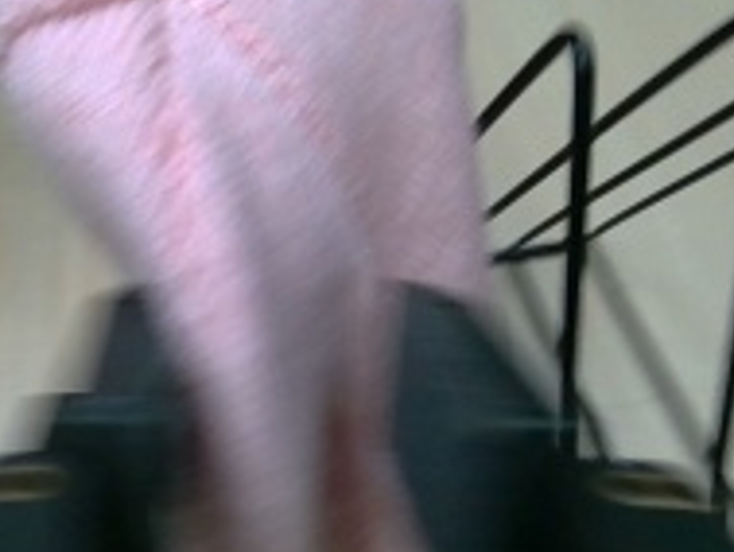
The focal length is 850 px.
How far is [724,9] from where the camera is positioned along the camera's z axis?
17.76 inches

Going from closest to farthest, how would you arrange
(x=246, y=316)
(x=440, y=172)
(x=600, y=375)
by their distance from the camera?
(x=246, y=316), (x=440, y=172), (x=600, y=375)

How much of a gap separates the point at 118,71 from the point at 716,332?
28.8 centimetres

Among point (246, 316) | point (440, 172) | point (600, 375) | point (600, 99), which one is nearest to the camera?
point (246, 316)

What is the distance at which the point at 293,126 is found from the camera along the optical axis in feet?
0.314

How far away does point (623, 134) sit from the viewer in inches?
15.43

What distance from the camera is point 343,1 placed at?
9.9 centimetres

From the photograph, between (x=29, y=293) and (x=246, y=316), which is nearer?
(x=246, y=316)

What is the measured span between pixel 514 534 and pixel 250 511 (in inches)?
1.14

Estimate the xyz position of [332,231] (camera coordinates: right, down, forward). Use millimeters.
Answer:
(-4, -5, 97)

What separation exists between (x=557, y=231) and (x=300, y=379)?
27.7 centimetres

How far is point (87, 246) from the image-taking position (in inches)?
13.15

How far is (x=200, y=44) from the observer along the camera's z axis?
9.3 centimetres

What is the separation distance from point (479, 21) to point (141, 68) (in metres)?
0.370

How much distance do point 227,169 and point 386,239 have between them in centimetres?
2.2

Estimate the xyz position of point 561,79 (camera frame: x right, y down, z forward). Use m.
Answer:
(0.086, -0.090, 0.415)

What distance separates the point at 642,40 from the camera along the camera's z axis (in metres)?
0.433

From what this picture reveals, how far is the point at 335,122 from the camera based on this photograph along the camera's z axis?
0.324 feet

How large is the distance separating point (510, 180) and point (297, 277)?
289 millimetres

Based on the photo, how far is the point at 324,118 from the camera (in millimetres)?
98

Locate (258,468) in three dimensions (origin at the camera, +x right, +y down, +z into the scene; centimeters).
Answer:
(-1.2, 2.0, 8.8)

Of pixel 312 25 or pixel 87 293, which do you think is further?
pixel 87 293
